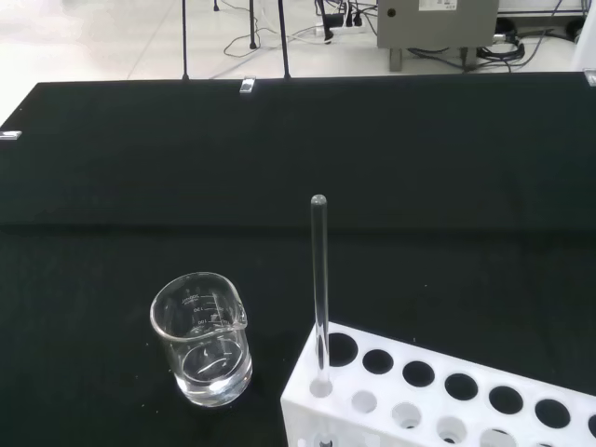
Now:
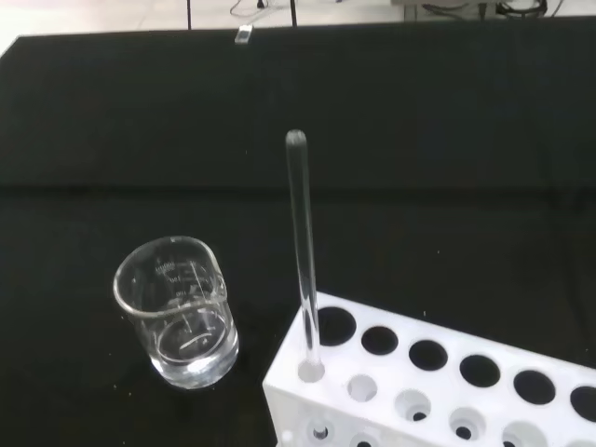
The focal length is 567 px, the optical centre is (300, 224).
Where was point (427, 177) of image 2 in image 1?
[415, 219]
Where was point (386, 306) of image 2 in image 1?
[380, 334]
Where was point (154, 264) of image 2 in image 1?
[182, 295]
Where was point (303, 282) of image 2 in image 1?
[318, 312]
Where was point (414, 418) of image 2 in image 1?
[408, 428]
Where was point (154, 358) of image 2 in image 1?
[179, 379]
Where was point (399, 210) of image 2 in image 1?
[390, 248]
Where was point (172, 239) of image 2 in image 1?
[200, 274]
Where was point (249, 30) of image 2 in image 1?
[251, 83]
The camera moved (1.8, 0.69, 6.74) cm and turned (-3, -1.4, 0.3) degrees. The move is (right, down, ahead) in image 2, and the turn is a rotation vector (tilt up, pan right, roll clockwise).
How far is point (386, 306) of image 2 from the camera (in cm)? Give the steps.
Same point in image 1: (380, 334)
Lens distortion: small
Without the rotation = (380, 334) rotated by (3, 1.4, -0.3) degrees = (394, 303)
Parallax in x = 394 − 386 = 8 px, too small to triangulate
Estimated depth ≈ 45.6 cm
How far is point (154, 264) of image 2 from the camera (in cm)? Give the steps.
Same point in image 1: (182, 295)
Lens distortion: small
Without the rotation = (182, 295) rotated by (3, 1.4, -0.3) degrees = (197, 265)
Parallax in x = 197 − 154 = 43 px
Pixels from centre = 197 − 300 = -103 px
Depth = (focal length × move right − pixels from centre × move ahead) / parallax = (567 × 1.8 − (-103) × 6.74) / 43 = (1020.6 − (-694.22)) / 43 = 1714.82 / 43 = 39.9 cm
